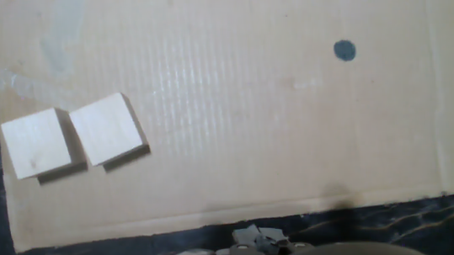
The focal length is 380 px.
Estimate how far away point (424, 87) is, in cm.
38.4
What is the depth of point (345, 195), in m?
0.382
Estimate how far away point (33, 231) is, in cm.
38.1
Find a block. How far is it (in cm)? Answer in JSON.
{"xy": [45, 148], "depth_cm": 32.9}
